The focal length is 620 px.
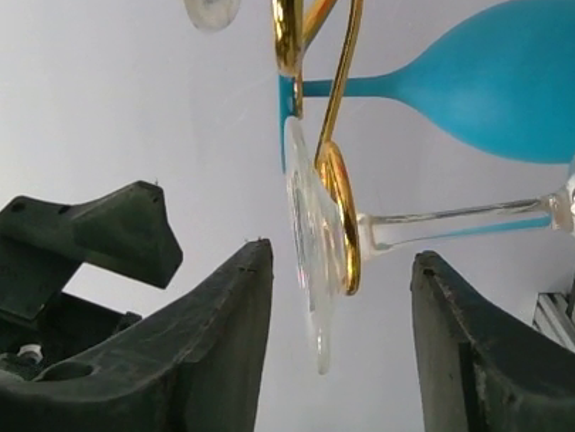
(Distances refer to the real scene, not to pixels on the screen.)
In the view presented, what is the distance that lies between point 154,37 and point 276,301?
0.344 metres

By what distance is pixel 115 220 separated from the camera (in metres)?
0.303

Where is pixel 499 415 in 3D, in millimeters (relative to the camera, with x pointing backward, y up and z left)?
(-60, -20, -21)

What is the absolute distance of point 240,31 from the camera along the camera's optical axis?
606 millimetres

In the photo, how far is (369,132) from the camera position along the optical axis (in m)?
0.662

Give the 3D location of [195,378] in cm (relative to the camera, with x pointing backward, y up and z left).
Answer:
(-7.4, -1.9, 1.0)

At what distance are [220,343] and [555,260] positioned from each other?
75.0 centimetres

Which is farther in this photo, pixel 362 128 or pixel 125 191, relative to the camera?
pixel 362 128

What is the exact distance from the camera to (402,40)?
612 millimetres

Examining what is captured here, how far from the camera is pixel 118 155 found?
0.669 meters

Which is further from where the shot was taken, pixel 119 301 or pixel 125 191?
pixel 119 301

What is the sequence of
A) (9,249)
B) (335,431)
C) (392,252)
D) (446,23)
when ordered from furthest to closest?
1. (335,431)
2. (392,252)
3. (446,23)
4. (9,249)

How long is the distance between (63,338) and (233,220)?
0.384 meters

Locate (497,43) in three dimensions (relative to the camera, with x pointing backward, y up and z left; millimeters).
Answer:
(-245, 72, -88)

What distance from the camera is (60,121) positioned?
25.55 inches

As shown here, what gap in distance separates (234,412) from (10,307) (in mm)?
265

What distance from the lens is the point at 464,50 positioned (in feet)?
0.823

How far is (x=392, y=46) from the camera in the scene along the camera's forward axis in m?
0.614

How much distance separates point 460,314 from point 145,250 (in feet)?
0.786

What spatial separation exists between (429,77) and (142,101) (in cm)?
43.9

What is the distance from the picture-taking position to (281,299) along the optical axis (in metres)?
0.768

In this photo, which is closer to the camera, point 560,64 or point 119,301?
point 560,64

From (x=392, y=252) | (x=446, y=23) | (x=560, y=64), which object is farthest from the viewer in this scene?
(x=392, y=252)
